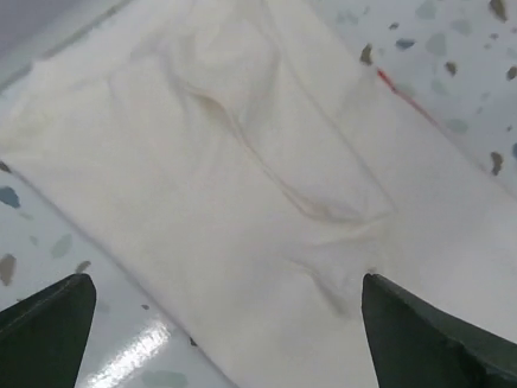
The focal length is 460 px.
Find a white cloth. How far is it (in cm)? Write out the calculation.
Position in the image: (192, 135)
Endpoints: (203, 346), (427, 121)
Span in pixels = √((427 - 203)² + (346 - 121)²) = 317 px
Physical span ≈ 24.5 cm
Depth = focal length × physical span / span in pixels = 460 × 24.5 / 317 = 35.6 cm
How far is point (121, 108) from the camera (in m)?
0.356
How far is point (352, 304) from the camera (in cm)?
33.7
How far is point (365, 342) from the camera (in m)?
0.332
